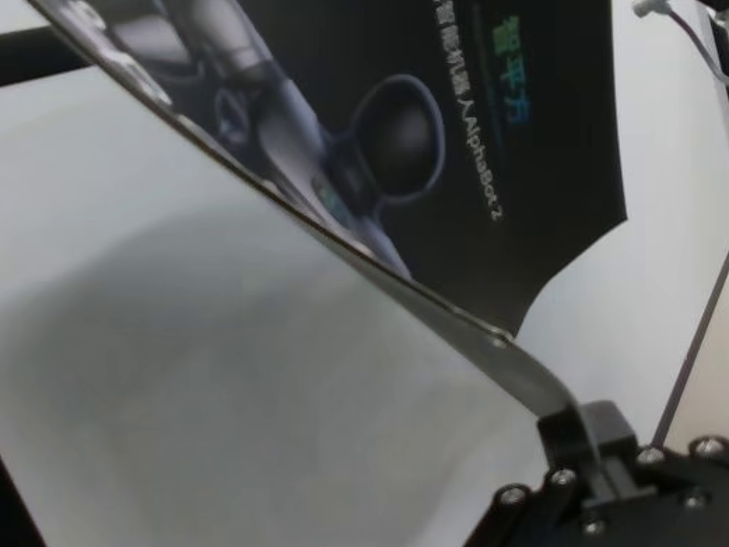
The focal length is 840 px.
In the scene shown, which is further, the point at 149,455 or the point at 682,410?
the point at 682,410

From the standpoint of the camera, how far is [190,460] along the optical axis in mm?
343

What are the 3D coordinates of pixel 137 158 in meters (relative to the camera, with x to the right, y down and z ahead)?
(-0.093, -0.047, 0.350)

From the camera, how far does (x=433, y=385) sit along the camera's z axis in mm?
494

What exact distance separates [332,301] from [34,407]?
0.173m

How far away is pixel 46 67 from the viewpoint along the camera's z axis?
0.319 meters

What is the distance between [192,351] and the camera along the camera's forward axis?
1.164 ft

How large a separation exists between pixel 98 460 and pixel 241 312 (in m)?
0.096

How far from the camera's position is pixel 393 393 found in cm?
46.2

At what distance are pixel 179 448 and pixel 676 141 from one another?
89.7cm

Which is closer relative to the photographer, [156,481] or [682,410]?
[156,481]

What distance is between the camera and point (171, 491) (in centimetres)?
33.3

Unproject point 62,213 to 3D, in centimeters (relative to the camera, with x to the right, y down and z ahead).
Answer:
(-11.2, -2.2, 31.7)

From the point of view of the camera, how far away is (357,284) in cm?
45.3

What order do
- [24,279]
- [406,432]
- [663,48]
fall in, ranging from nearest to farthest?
[24,279] < [406,432] < [663,48]

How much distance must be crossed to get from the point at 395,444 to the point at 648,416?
421 millimetres

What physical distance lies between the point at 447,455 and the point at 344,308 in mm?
118

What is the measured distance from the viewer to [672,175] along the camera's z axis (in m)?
1.017

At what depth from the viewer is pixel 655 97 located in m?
1.017

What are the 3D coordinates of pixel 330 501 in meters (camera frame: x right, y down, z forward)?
(-0.016, 0.109, 0.405)

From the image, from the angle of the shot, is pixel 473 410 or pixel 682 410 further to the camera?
pixel 682 410

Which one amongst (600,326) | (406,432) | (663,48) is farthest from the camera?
(663,48)

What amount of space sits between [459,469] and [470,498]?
0.065 ft
